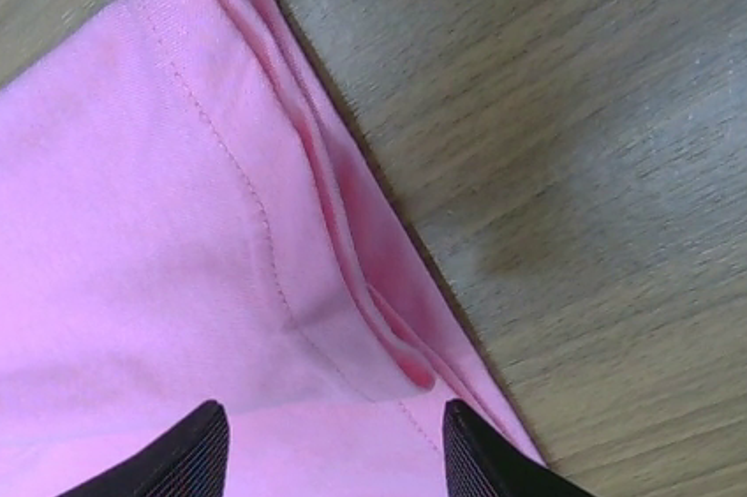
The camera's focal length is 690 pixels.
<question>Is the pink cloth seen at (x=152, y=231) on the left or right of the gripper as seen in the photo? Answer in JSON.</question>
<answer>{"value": "left"}</answer>
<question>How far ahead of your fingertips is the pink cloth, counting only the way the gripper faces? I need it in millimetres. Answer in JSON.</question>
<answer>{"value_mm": 56}</answer>
